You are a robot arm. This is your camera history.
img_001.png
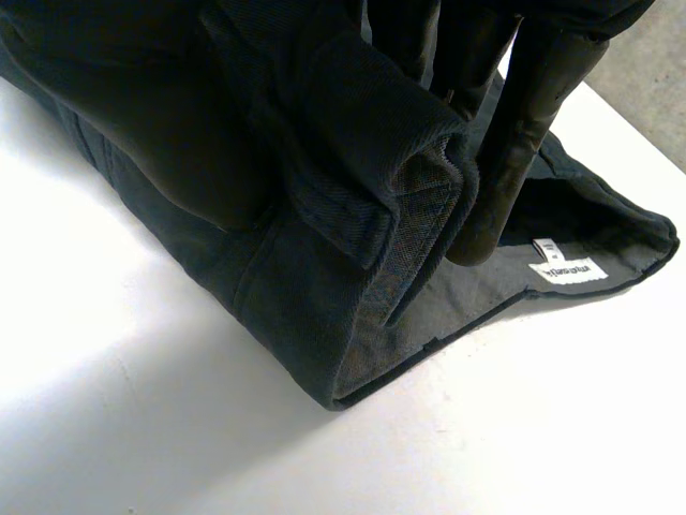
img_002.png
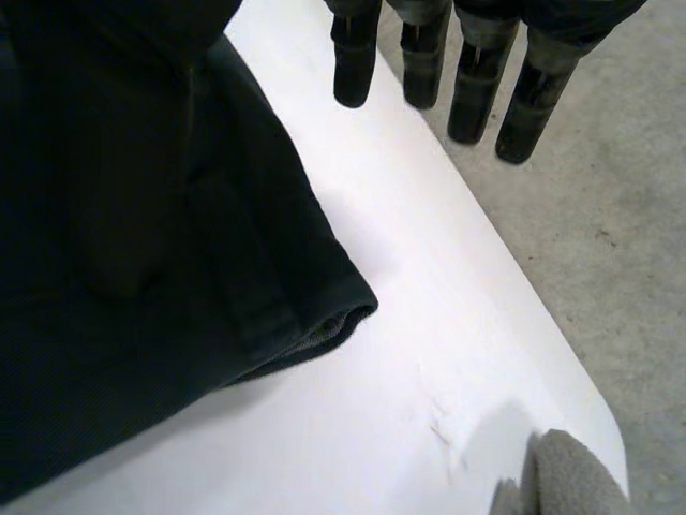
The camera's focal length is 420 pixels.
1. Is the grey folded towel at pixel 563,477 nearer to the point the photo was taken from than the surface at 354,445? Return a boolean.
False
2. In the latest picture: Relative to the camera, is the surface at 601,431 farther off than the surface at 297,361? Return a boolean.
True
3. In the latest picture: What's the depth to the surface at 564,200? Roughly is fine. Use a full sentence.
Looking through the camera, the surface at 564,200 is about 53 cm away.
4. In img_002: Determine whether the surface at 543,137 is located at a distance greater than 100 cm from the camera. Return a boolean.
False
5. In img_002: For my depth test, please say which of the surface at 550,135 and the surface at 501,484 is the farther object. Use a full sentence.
When the surface at 550,135 and the surface at 501,484 are compared by camera distance, the farther is the surface at 550,135.
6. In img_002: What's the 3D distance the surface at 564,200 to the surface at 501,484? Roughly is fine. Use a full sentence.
The estimated distance from the surface at 501,484 to the surface at 564,200 is 39 cm.
